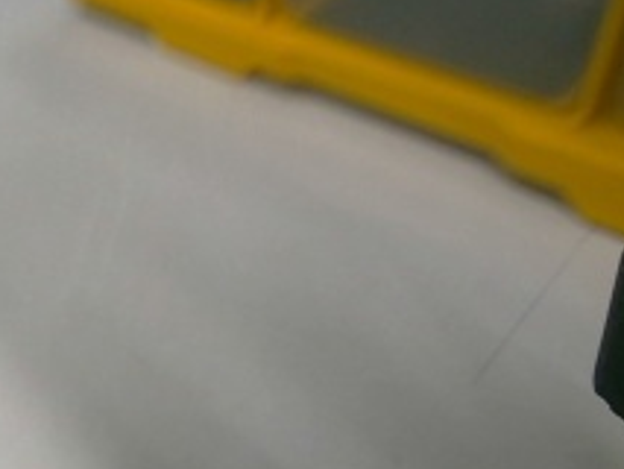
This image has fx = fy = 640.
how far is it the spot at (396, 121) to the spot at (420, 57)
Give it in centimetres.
The spot at (396, 121) and the spot at (420, 57) sit about 3.2 centimetres from each other.
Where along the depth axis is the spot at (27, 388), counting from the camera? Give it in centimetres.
The z-distance from the camera to the spot at (27, 388) is 17.0 centimetres.
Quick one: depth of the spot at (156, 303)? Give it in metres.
The spot at (156, 303) appears at a camera distance of 0.190 metres.
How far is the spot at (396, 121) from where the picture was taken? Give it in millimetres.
The distance between the lens and the spot at (396, 121) is 246 millimetres.
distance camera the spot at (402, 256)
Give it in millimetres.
In this image, the depth of the spot at (402, 256) is roughly 200 millimetres.
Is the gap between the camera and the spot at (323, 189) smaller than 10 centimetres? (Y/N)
N
